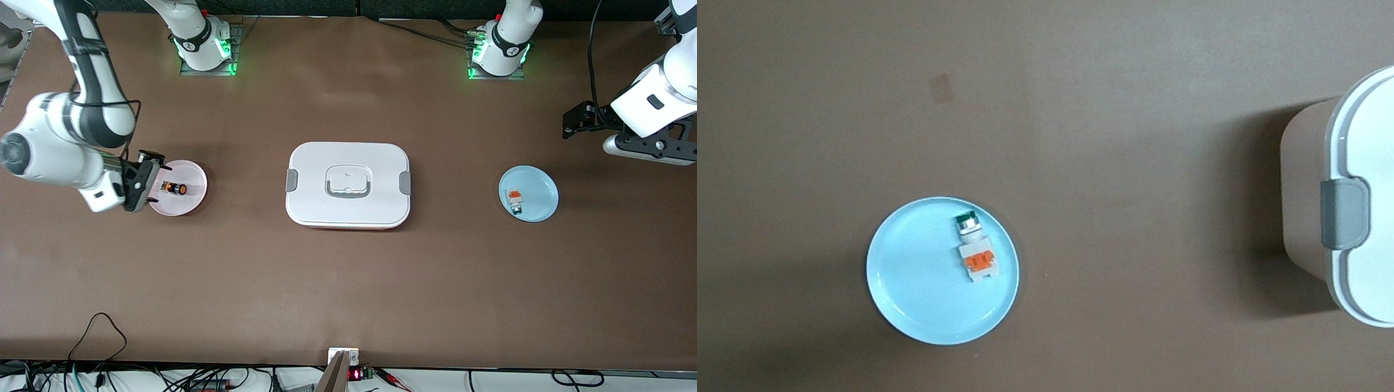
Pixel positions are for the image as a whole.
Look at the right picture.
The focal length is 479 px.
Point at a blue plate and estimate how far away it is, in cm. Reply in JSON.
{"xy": [917, 280], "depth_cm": 59.0}
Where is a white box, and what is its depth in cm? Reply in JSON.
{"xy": [1353, 201], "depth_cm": 41.7}
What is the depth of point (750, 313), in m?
0.604
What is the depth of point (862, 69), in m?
0.541
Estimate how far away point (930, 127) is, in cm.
55.5
